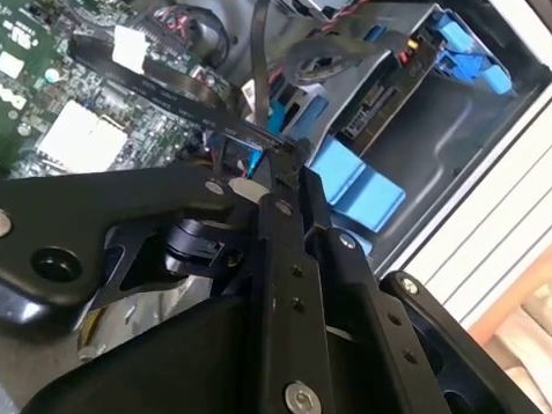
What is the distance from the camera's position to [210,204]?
10.4cm

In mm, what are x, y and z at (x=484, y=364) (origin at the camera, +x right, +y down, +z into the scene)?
(45, 34, 98)

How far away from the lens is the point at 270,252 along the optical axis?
9.4cm

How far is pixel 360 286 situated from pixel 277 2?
264mm

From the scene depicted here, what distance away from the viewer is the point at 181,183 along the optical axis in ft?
0.34

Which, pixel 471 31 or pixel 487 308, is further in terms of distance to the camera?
pixel 487 308

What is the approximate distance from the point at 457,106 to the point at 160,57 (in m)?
0.19

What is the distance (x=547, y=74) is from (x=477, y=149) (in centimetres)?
4.5

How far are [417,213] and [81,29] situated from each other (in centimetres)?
23.2

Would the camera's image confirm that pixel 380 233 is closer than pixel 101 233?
No

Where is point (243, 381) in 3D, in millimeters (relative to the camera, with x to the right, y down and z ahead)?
(-5, 27, 70)

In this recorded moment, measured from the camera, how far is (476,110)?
9.79 inches

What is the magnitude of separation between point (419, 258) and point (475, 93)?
9.18 inches

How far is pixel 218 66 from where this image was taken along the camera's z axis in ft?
1.04

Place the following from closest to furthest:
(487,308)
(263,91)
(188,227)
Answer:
(188,227) < (263,91) < (487,308)

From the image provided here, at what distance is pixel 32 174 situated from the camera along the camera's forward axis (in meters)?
0.31

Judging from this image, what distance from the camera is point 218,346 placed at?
3.02 inches

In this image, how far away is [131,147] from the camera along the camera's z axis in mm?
321

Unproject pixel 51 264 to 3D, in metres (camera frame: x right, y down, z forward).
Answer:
(-0.035, 0.009, 0.071)

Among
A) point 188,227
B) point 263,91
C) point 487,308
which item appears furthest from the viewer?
point 487,308

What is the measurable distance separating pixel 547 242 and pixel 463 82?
321mm

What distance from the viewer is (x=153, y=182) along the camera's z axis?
0.10 m

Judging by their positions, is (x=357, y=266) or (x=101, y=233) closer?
(x=101, y=233)
